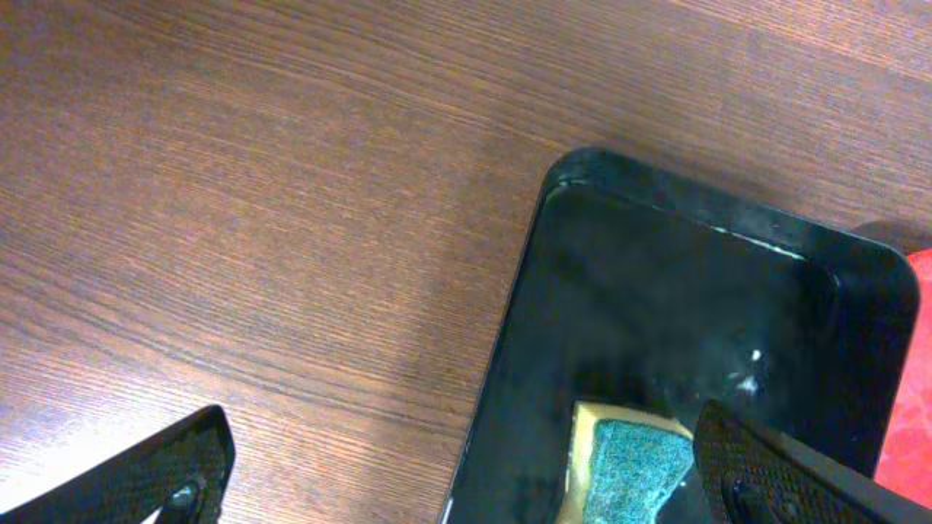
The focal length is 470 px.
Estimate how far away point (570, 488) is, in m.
0.240
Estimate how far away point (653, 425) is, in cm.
22.3
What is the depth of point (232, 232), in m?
0.246
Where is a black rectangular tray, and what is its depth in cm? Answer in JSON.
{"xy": [699, 291], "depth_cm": 25.6}
